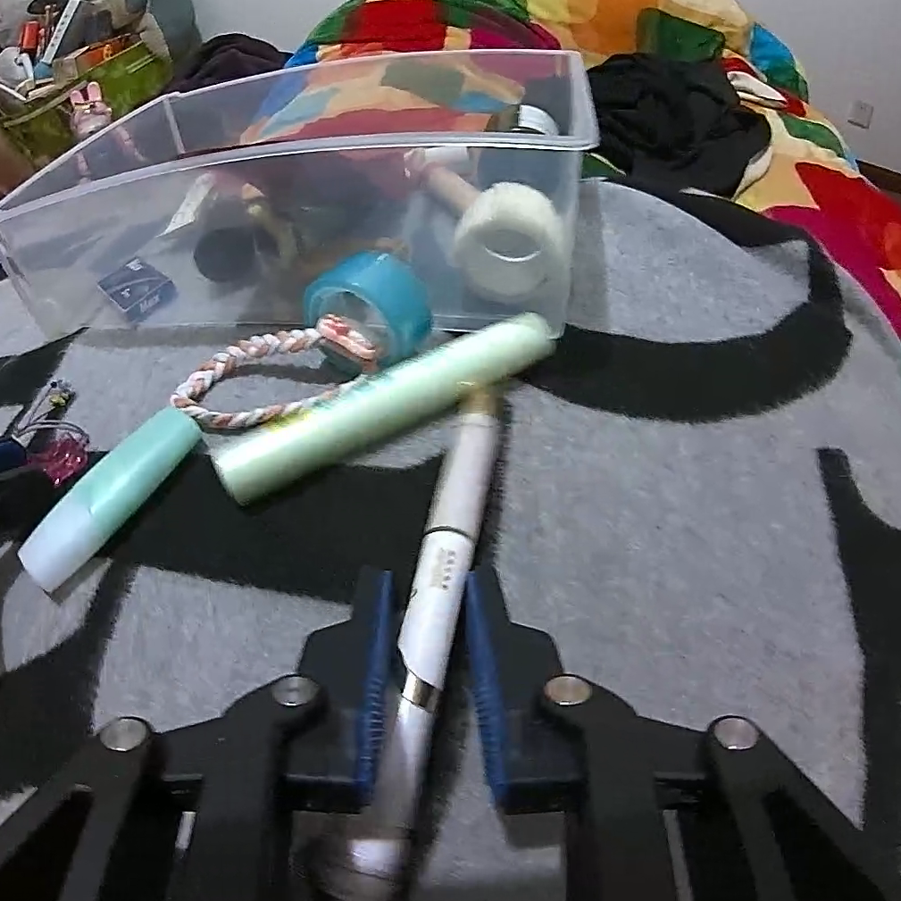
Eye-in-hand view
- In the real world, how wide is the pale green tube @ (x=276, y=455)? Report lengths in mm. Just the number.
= 17
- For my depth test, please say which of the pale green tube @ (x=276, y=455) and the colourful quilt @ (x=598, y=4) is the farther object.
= colourful quilt
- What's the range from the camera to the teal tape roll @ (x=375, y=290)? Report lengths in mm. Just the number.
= 156
